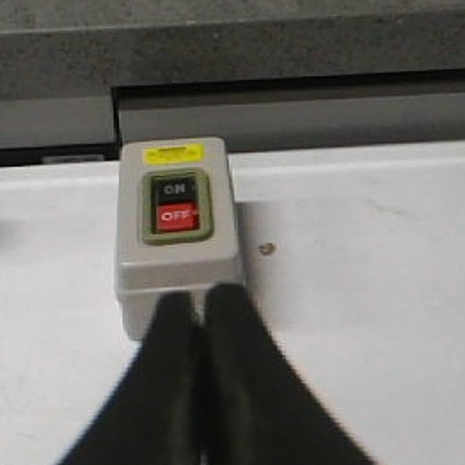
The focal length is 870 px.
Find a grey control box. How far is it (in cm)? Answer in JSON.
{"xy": [178, 242], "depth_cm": 39.8}
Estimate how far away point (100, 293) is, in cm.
44.5
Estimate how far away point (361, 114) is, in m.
0.542
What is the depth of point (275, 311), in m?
0.427
